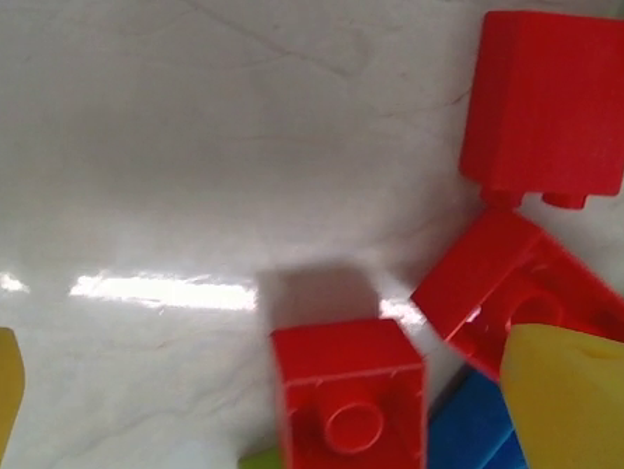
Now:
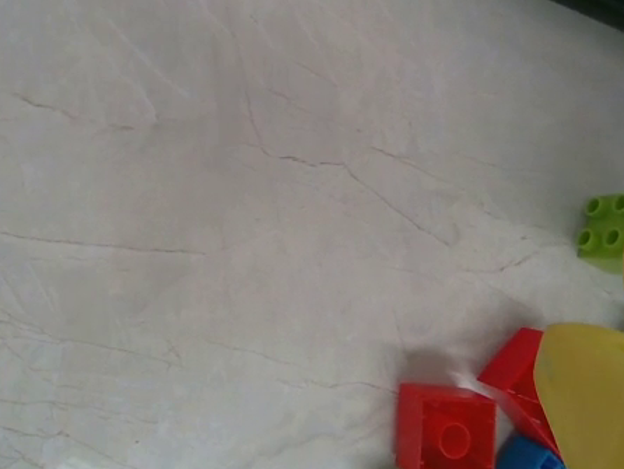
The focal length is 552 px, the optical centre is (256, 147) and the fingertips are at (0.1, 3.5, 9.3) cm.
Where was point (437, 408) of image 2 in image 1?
[322, 387]
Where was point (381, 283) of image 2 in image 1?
[218, 169]
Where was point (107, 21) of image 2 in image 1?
out of view
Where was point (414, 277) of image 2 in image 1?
[284, 147]
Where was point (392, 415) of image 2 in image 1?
[270, 367]
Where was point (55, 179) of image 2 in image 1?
out of view
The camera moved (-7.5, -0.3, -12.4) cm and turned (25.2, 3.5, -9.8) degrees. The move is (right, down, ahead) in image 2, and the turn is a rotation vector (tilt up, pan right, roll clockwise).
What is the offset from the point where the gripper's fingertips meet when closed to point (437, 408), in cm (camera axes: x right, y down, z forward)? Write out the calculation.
In image 1: (322, 387)
Lens distortion: small
Without the rotation = (322, 387) rotated by (-25.2, -3.5, 9.8) degrees = (222, 781)
Parallax in y = 781 - 408 = 373 px
Pixels from centre = 781 - 147 = 634 px
Depth = (focal length · move down - pixels from centre · move ahead) / parallax = (552 · (-0.3) - 634 · (-12.4)) / 373 = (-165.6 - (-7861.6)) / 373 = 7696 / 373 = 20.6 cm
Right of the camera = (x - centre x) · depth / focal length = (437 - 256) · 20.6 / 552 = 6.8 cm
Down from the camera = (y - centre y) · depth / focal length = (408 - 147) · 20.6 / 552 = 9.7 cm
From the fingertips = (right, down, depth) - fingertips = (6.8, 9.7, 20.6) - (0.1, 3.5, 9.3) = (6.7, 6.2, 11.3) cm
Between the fingers? no
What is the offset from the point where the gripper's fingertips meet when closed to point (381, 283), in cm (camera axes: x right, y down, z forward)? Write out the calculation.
In image 1: (218, 169)
Lens distortion: small
Without the rotation = (218, 169) rotated by (-25.2, -3.5, 9.8) degrees = (150, 423)
Parallax in x = 150 - 381 = -231 px
Pixels from centre = 150 - 256 = -106 px
Depth = (focal length · move right - pixels from centre · move ahead) / parallax = (552 · (-7.5) - (-106) · (-12.4)) / (-231) = (-4140 - 1314.4) / (-231) = -5454.4 / (-231) = 23.6 cm
Right of the camera = (x - centre x) · depth / focal length = (381 - 256) · 23.6 / 552 = 5.3 cm
Down from the camera = (y - centre y) · depth / focal length = (283 - 147) · 23.6 / 552 = 5.8 cm
From the fingertips = (right, down, depth) - fingertips = (5.3, 5.8, 23.6) - (0.1, 3.5, 9.3) = (5.2, 2.3, 14.3) cm
Between the fingers? no
